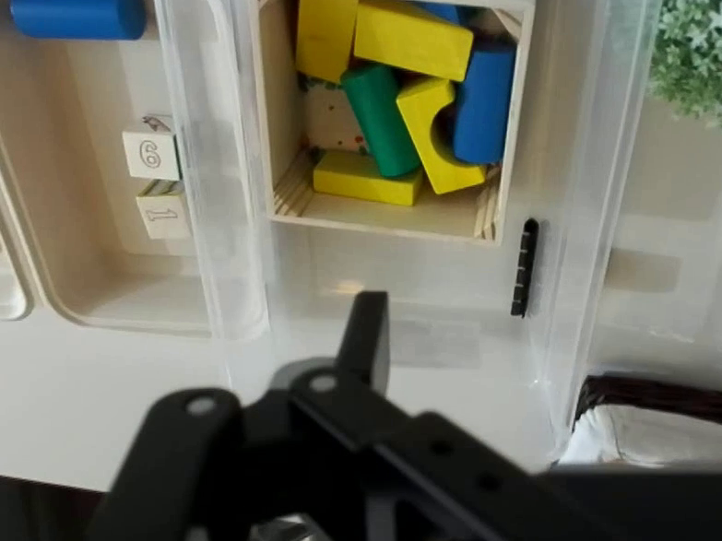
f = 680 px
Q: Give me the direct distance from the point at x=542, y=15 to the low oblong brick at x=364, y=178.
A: It comes to 0.13 m.
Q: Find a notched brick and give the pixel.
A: x=423, y=138
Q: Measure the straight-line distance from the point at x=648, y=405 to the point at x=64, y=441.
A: roughly 0.49 m
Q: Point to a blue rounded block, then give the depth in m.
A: x=483, y=101, 0.35 m
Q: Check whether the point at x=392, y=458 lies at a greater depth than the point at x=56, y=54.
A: Nope
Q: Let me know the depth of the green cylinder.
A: It's roughly 0.37 m from the lens.
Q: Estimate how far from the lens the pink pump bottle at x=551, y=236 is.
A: There isn't a pink pump bottle in this view.
